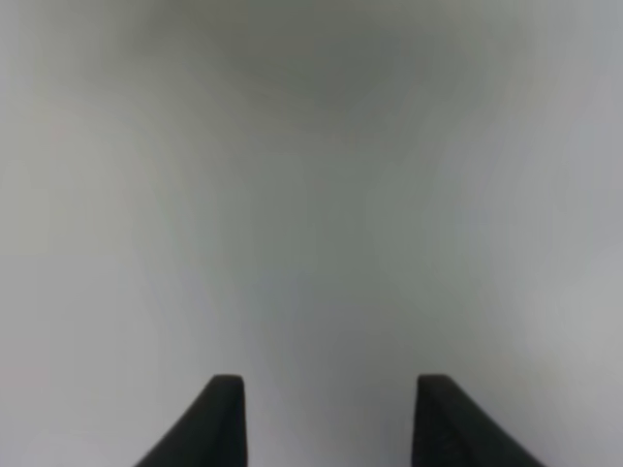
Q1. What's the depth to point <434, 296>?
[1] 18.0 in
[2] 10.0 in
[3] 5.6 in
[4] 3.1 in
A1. [2] 10.0 in

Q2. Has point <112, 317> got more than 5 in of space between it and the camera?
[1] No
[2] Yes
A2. [2] Yes

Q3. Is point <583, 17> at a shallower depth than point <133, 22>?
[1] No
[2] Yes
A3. [2] Yes

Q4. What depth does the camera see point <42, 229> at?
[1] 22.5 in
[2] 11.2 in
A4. [2] 11.2 in

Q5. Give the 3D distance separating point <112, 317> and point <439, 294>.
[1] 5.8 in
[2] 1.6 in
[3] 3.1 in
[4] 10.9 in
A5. [1] 5.8 in

